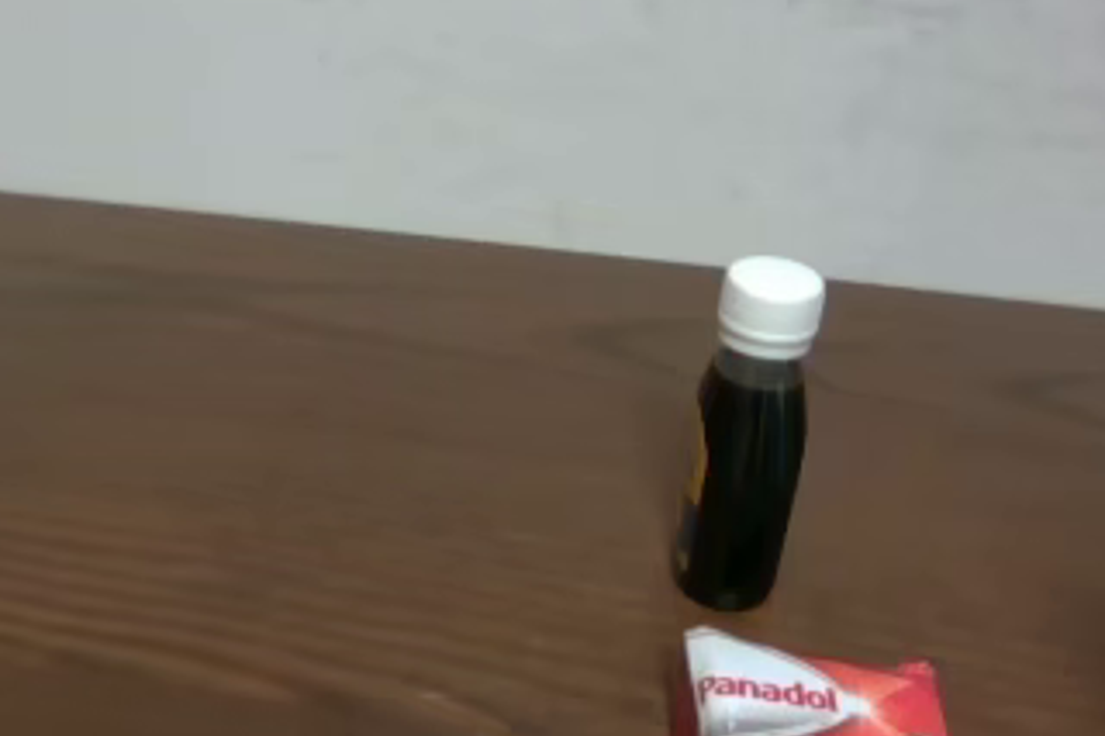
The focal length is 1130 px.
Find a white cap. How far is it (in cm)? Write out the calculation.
Location: (775, 291)
Edges: (758, 357), (782, 260)
Apparent size = √((782 - 758)² + (357 - 260)²) = 100 px
Real size ≈ 2.9 cm
Depth = focal length · real size / apparent size = 1130 · 2.9 / 100 = 32.8 cm
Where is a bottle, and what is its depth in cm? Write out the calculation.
Location: (737, 502)
Edges: (700, 425), (803, 442)
Apparent size = √((803 - 700)² + (442 - 425)²) = 104 px
Real size ≈ 3.1 cm
Depth = focal length · real size / apparent size = 1130 · 3.1 / 104 = 33.7 cm
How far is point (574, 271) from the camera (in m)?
0.592
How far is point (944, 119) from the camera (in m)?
0.533
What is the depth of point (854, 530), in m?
0.413
